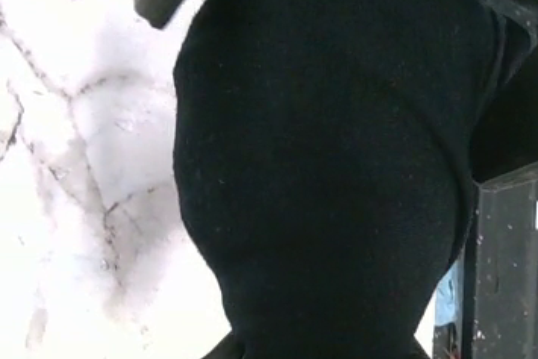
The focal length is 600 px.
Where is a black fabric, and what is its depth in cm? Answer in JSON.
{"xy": [340, 71], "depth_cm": 10.0}
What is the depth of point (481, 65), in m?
0.120
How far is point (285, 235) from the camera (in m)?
0.102
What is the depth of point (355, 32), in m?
0.101
